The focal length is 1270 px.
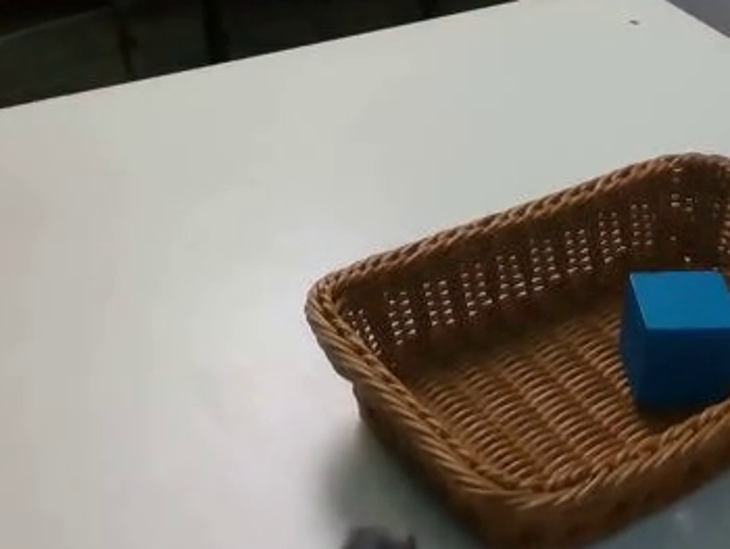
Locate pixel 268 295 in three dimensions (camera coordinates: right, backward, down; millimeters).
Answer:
(-56, -747, 12)

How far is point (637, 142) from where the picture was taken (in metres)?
0.894

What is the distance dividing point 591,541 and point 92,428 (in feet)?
0.841

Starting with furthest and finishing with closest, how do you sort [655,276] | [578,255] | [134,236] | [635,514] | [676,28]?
[676,28] → [134,236] → [578,255] → [655,276] → [635,514]

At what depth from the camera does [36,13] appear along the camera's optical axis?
2839mm

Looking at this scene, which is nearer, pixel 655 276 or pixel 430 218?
pixel 655 276

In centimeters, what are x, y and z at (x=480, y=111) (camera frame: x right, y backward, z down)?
(8.5, -92.7, -12.0)

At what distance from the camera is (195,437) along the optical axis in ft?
2.136

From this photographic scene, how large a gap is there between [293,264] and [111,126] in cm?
21.0

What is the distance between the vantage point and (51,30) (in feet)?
9.193

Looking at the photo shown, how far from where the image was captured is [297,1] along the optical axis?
267.1 cm

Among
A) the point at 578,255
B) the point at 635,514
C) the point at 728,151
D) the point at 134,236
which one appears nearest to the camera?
the point at 635,514

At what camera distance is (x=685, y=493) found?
61.2cm

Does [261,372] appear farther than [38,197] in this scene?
No

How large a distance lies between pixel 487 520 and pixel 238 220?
31.5 cm

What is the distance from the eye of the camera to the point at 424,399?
0.656 metres

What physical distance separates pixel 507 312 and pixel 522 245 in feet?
0.126

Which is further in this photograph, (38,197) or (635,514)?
(38,197)

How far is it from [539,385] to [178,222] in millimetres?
268

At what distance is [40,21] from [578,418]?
2408 mm

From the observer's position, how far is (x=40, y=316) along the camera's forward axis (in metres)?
0.733

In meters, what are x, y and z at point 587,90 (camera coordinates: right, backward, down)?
(0.168, -0.956, -0.140)

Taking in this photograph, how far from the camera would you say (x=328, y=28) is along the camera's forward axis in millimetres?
2610
